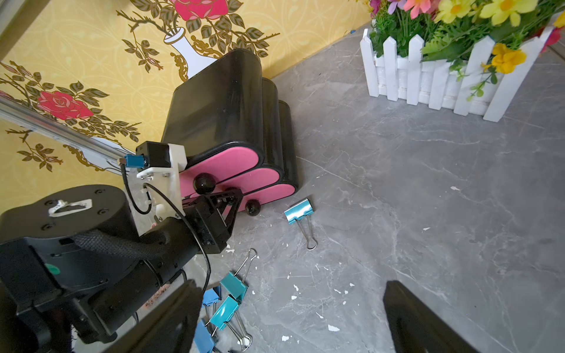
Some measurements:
The distance from the fingertips to the teal folding metal binder clip near x=299, y=212 is 26.7 cm.
